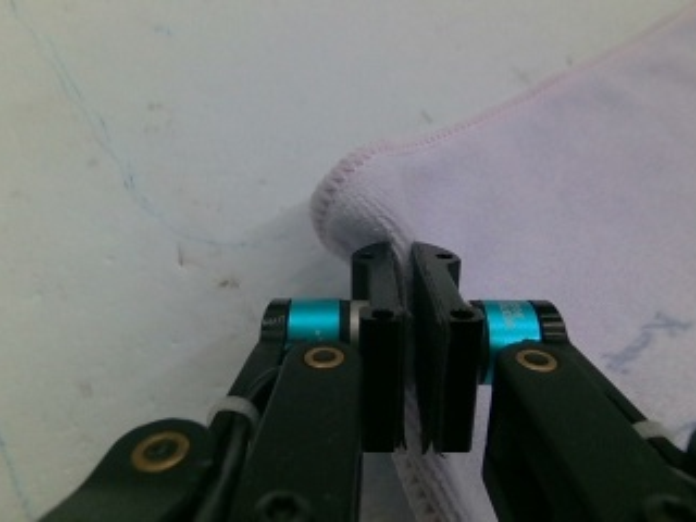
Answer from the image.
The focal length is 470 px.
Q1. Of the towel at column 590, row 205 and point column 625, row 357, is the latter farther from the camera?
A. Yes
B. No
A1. B.

